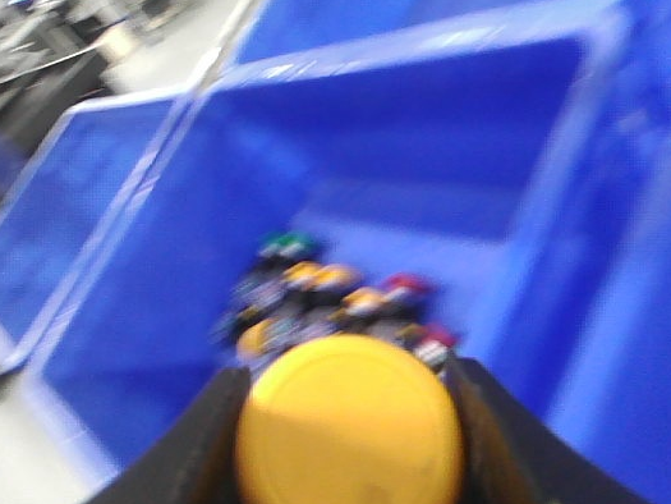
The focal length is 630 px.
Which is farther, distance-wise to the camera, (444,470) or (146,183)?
(146,183)

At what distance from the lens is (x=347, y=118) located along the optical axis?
0.523 m

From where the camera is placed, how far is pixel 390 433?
0.105 meters

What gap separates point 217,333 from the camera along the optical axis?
0.636 m

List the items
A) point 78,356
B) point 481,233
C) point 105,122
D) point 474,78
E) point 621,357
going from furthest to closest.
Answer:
point 105,122
point 78,356
point 481,233
point 474,78
point 621,357

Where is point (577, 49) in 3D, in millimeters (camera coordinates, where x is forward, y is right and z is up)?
(322, 124, 104)

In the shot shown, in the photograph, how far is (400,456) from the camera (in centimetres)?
10.3

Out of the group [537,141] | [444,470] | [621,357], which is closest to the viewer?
[444,470]

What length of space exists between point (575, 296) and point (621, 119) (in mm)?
90

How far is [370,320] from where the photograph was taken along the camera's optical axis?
0.510 metres

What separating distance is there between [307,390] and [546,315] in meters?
0.194

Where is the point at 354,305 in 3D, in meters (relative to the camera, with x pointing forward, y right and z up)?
(0.520, 0.016, -0.044)

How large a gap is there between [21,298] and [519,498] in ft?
3.377

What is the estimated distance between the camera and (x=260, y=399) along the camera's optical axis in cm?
10.7

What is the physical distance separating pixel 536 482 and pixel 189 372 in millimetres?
594

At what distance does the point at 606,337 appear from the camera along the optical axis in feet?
0.753

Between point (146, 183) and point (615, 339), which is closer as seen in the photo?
point (615, 339)

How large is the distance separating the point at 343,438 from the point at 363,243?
0.494 m

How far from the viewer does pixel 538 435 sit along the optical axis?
8.6 cm

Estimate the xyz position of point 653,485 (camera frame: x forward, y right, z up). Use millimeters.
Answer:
(247, 122, -90)

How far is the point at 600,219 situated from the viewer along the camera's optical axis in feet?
0.986

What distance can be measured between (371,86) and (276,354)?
24.7 cm

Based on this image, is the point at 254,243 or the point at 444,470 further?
the point at 254,243
